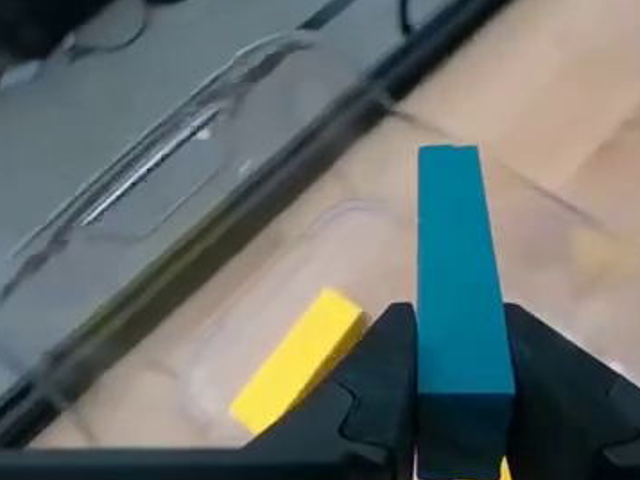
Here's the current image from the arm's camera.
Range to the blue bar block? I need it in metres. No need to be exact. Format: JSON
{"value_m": 0.10}
